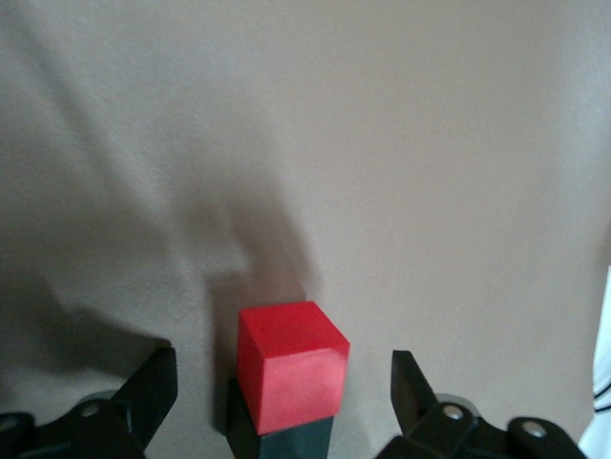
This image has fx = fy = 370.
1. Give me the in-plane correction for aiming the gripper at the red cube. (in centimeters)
Right 0.4 centimetres; up 2.4 centimetres.
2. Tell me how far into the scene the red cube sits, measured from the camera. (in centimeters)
13.0 centimetres.
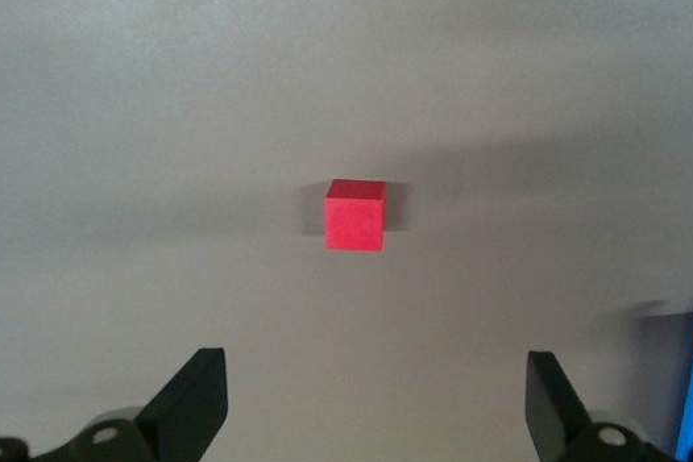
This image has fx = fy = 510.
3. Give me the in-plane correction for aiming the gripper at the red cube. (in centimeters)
Left 2.3 centimetres; up 4.5 centimetres.
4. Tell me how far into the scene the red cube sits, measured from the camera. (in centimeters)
29.0 centimetres.
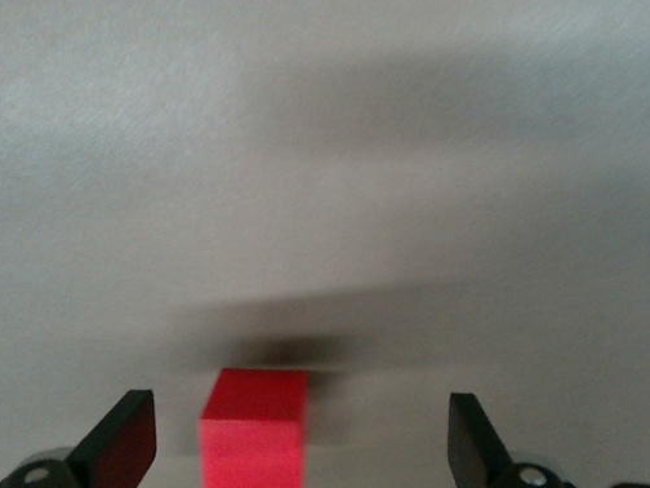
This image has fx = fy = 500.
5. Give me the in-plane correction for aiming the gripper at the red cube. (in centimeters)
Left 1.5 centimetres; up 0.8 centimetres.
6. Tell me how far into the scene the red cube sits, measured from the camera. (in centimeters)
15.0 centimetres.
